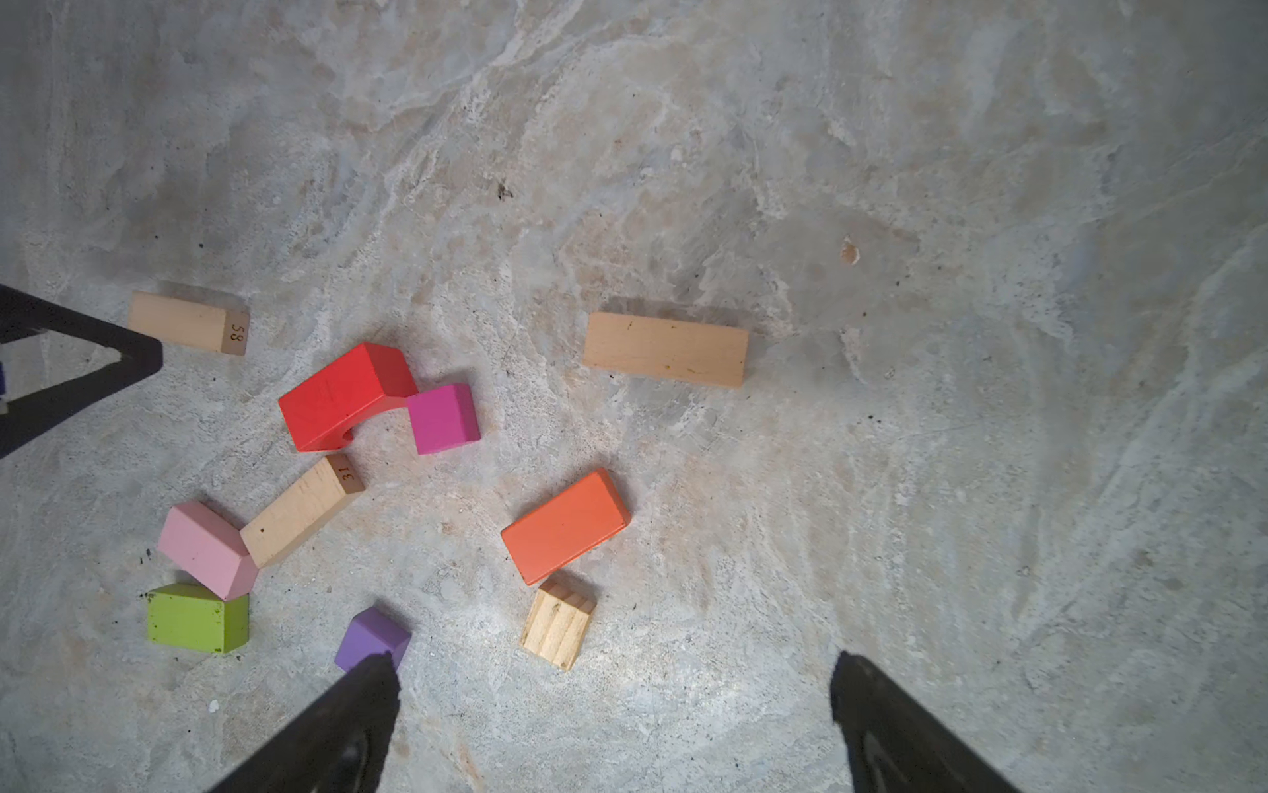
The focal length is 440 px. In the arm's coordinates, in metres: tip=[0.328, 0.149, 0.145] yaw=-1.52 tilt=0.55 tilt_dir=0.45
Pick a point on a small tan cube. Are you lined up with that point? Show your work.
Small tan cube: at (561, 612)
Going straight down, the gripper lands at: (668, 543)
Offset right in the image ≈ -0.052 m
Offset up in the image ≈ -0.030 m
Image right, in the arm's axes = (cos(yaw), sin(yaw)) = (cos(-1.52), sin(-1.52)) = (0.051, -0.999)
Image up, in the arm's axes = (-sin(yaw), cos(yaw)) = (0.999, 0.051)
Move = offset right × image right + offset up × image up = -0.052 × (0.051, -0.999) + (-0.030) × (0.999, 0.051) = (-0.033, 0.050) m
Goal = tip + move = (0.328, 0.149) + (-0.033, 0.050) = (0.295, 0.199) m
Distance to move = √((-0.033)² + 0.050²) = 0.060 m
Lined up (within 0.02 m)? 0.060 ≥ 0.02, so no
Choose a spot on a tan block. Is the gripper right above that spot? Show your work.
Tan block: at (327, 488)
Going straight down, the gripper lands at: (668, 543)
Offset right in the image ≈ -0.188 m
Offset up in the image ≈ 0.025 m
Image right, in the arm's axes = (cos(yaw), sin(yaw)) = (cos(-1.52), sin(-1.52)) = (0.051, -0.999)
Image up, in the arm's axes = (-sin(yaw), cos(yaw)) = (0.999, 0.051)
Move = offset right × image right + offset up × image up = -0.188 × (0.051, -0.999) + 0.025 × (0.999, 0.051) = (0.015, 0.189) m
Goal = tip + move = (0.328, 0.149) + (0.015, 0.189) = (0.343, 0.338) m
Distance to move = √(0.015² + 0.189²) = 0.190 m
Lined up (within 0.02 m)? 0.190 ≥ 0.02, so no
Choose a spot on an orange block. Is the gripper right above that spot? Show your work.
Orange block: at (583, 516)
Going straight down, the gripper lands at: (668, 543)
Offset right in the image ≈ -0.040 m
Offset up in the image ≈ 0.014 m
Image right, in the arm's axes = (cos(yaw), sin(yaw)) = (cos(-1.52), sin(-1.52)) = (0.051, -0.999)
Image up, in the arm's axes = (-sin(yaw), cos(yaw)) = (0.999, 0.051)
Move = offset right × image right + offset up × image up = -0.040 × (0.051, -0.999) + 0.014 × (0.999, 0.051) = (0.012, 0.041) m
Goal = tip + move = (0.328, 0.149) + (0.012, 0.041) = (0.340, 0.190) m
Distance to move = √(0.012² + 0.041²) = 0.043 m
Lined up (within 0.02 m)? 0.043 ≥ 0.02, so no
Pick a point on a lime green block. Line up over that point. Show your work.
Lime green block: at (191, 620)
Going straight down, the gripper lands at: (668, 543)
Offset right in the image ≈ -0.288 m
Offset up in the image ≈ -0.051 m
Image right, in the arm's axes = (cos(yaw), sin(yaw)) = (cos(-1.52), sin(-1.52)) = (0.051, -0.999)
Image up, in the arm's axes = (-sin(yaw), cos(yaw)) = (0.999, 0.051)
Move = offset right × image right + offset up × image up = -0.288 × (0.051, -0.999) + (-0.051) × (0.999, 0.051) = (-0.066, 0.285) m
Goal = tip + move = (0.328, 0.149) + (-0.066, 0.285) = (0.262, 0.434) m
Distance to move = √((-0.066)² + 0.285²) = 0.293 m
Already lined up (within 0.02 m)? 0.293 ≥ 0.02, so no
